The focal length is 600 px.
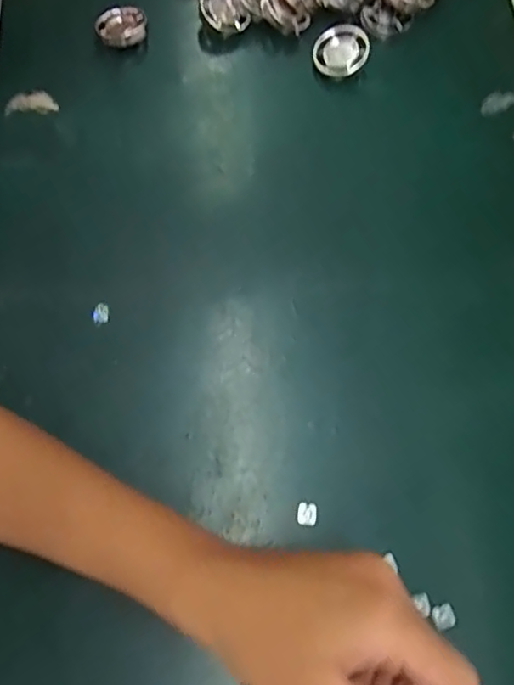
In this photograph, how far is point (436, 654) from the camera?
0.804 ft

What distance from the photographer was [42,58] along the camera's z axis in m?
0.42

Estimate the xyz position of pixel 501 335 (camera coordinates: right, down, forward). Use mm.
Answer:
(153, -5, 397)

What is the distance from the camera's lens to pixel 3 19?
439mm

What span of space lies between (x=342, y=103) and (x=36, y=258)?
0.25 metres

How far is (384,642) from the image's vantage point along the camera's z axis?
242 millimetres

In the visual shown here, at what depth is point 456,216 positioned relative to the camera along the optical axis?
1.395ft

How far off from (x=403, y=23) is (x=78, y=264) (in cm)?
30.6

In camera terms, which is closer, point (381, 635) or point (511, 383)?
point (381, 635)

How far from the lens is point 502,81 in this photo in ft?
1.49

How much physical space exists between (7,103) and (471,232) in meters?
0.34

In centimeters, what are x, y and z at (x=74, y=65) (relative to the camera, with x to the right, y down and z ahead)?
(-13.5, -20.4, 41.9)

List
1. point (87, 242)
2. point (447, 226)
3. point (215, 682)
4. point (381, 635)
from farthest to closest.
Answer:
point (447, 226)
point (87, 242)
point (215, 682)
point (381, 635)

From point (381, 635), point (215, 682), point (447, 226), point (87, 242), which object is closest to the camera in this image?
point (381, 635)

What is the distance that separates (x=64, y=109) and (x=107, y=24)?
75 mm

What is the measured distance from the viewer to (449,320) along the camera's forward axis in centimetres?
40.5

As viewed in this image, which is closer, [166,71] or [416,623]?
[416,623]

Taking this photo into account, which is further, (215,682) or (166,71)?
(166,71)

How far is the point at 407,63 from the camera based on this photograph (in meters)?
0.45

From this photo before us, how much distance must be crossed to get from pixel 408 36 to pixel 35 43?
282 millimetres

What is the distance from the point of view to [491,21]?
47.1 centimetres

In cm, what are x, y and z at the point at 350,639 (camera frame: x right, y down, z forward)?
(3.5, 11.6, 24.3)

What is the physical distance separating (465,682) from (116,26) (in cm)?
44.6
